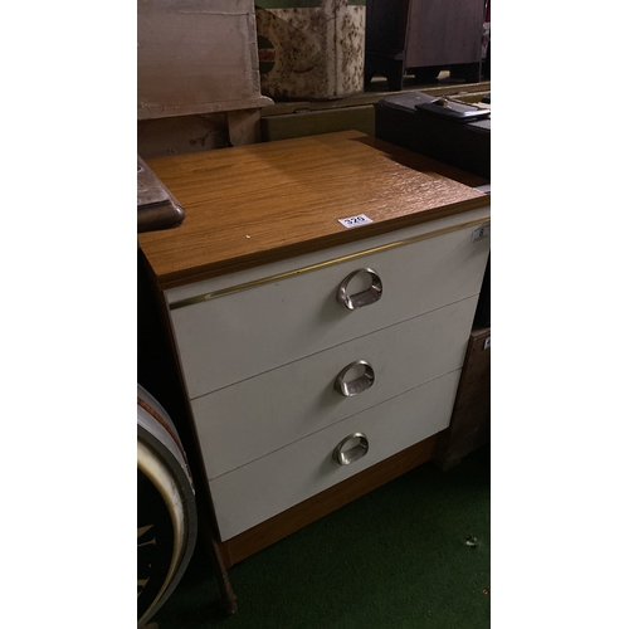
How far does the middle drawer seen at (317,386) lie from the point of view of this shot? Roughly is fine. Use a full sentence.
The middle drawer seen at (317,386) is at a depth of 110 cm.
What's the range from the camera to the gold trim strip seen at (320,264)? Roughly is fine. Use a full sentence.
The gold trim strip seen at (320,264) appears at a camera distance of 97 cm.
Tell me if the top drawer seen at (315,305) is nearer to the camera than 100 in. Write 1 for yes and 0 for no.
1
